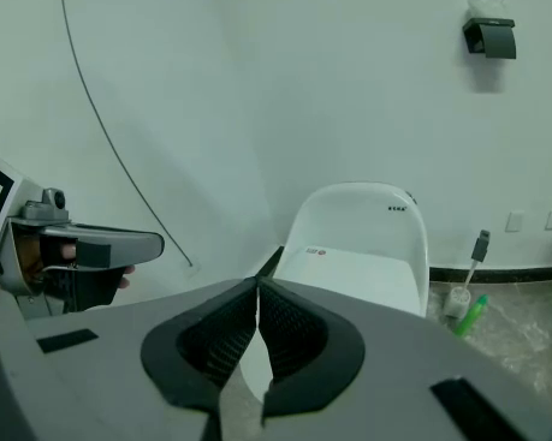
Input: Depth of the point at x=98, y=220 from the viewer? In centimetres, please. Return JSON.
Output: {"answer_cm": 40.3}
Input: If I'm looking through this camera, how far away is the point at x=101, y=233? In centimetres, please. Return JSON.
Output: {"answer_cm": 10.0}
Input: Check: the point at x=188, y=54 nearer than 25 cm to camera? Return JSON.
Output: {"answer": false}
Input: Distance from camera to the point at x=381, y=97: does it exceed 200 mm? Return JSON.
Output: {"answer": true}
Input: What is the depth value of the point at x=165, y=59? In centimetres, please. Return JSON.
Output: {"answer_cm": 45.9}
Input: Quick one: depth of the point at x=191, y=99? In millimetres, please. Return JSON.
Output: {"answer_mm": 595}
